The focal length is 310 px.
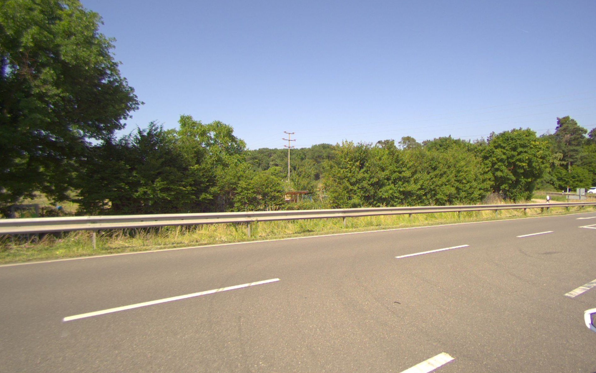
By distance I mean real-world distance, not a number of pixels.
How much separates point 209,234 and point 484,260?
26.8 feet

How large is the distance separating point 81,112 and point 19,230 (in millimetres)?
9200

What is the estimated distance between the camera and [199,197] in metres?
17.8

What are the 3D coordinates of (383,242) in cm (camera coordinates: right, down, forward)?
(231, 147, 834)

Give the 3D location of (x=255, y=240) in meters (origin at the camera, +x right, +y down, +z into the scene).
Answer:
(-1.15, 1.41, 8.42)

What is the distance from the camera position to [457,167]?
103 feet

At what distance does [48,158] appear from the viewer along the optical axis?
59.0 ft

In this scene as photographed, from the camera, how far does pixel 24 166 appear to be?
17099 mm

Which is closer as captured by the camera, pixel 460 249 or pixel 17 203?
pixel 460 249

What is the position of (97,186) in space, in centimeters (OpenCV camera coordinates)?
(-984, 1, 1521)

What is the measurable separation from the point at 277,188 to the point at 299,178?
14723 mm

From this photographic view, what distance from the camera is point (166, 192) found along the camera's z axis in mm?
16248

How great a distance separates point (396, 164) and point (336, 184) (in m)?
7.66

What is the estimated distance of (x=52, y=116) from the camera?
1218 cm

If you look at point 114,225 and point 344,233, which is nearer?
point 114,225

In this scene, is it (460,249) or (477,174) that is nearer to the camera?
(460,249)

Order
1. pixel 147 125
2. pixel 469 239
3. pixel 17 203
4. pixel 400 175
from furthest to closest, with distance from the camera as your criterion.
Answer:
pixel 400 175 > pixel 147 125 > pixel 17 203 > pixel 469 239

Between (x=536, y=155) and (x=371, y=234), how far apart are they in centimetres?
4124

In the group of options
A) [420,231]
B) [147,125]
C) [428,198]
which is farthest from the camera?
[428,198]

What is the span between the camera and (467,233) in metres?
10.4

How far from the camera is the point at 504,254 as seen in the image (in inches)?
278

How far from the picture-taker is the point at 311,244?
25.6 ft

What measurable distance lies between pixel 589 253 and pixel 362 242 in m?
5.33
